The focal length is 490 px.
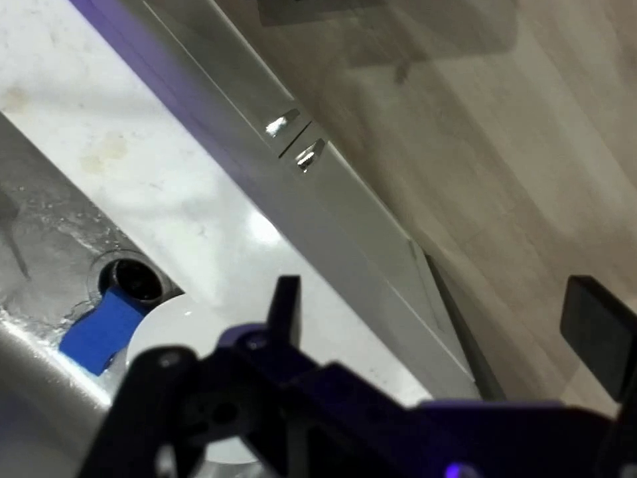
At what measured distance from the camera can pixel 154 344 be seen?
709mm

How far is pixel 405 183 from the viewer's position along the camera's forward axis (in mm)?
1327

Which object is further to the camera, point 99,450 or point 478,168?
point 478,168

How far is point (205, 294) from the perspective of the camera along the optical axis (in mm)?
404

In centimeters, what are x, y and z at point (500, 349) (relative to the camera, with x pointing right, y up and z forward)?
(56.1, -34.1, 147.6)

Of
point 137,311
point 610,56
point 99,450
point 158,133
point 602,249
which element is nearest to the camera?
point 99,450

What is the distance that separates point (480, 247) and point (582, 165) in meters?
0.343

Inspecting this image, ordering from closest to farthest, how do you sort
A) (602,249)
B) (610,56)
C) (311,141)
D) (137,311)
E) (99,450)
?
(99,450)
(137,311)
(311,141)
(610,56)
(602,249)

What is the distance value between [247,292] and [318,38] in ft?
3.212

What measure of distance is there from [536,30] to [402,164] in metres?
0.456

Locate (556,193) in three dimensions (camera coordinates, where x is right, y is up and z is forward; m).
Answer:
(0.651, 0.125, 1.306)

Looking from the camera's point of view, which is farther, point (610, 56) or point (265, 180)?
point (610, 56)

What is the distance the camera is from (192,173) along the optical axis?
14.70 inches

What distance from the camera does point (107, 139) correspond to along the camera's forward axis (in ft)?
1.209

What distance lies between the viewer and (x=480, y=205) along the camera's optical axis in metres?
1.332

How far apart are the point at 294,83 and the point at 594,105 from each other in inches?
30.32

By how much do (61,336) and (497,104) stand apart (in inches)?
43.19

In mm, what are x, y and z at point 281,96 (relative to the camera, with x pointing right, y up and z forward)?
(-82, 316, 1085)

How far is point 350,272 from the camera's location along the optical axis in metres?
0.480

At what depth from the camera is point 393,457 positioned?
7.2 centimetres

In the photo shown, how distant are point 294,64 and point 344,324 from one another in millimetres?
982

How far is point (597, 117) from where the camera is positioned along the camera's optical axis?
123.1 cm
